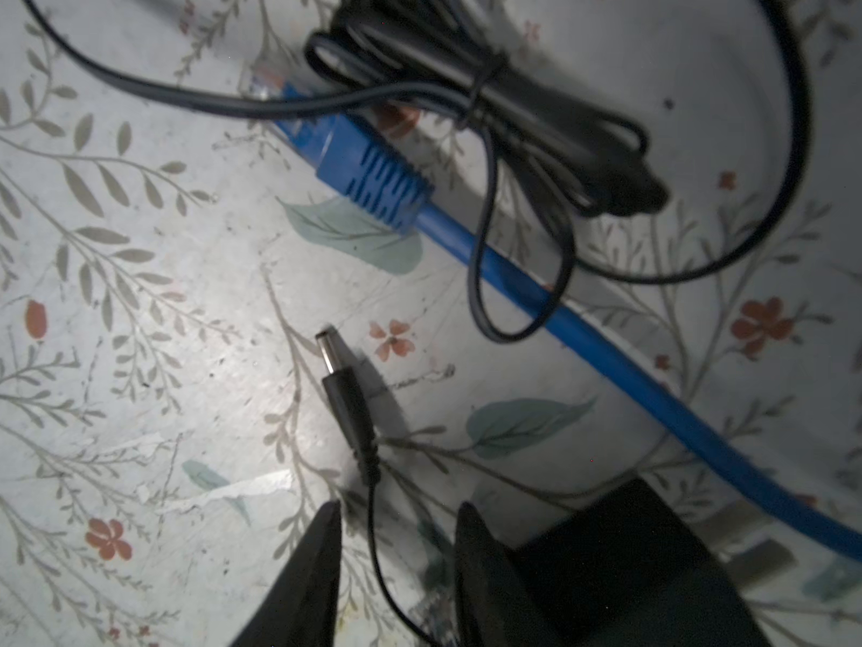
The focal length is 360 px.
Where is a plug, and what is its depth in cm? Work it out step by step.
Location: (347, 398)
Edge pixels: (319, 333), (379, 480)
Size in the image = sqrt((379 - 319)^2 + (480 - 333)^2) = 159 px
Physical size: about 3.9 cm
Distance from the camera = focal length * physical size / size in the image = 360 * 3.9 / 159 = 8.8 cm
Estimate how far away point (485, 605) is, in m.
0.06
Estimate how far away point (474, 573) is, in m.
0.07
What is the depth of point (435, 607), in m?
0.10
